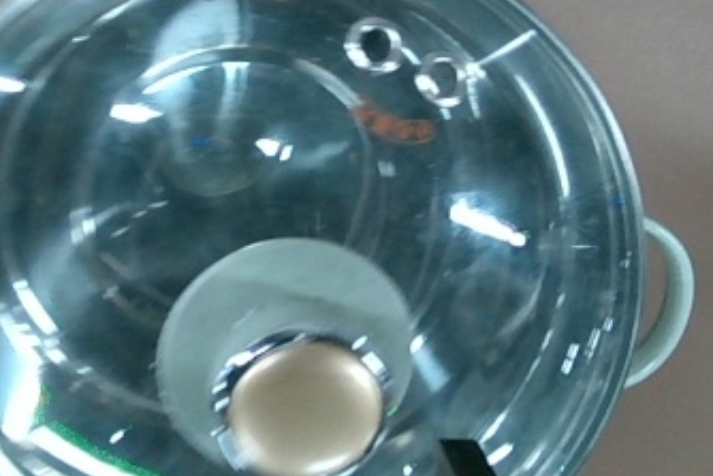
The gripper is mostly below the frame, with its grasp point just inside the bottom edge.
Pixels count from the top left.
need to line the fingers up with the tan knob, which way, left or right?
Right.
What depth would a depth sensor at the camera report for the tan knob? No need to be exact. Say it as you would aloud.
Nineteen centimetres.
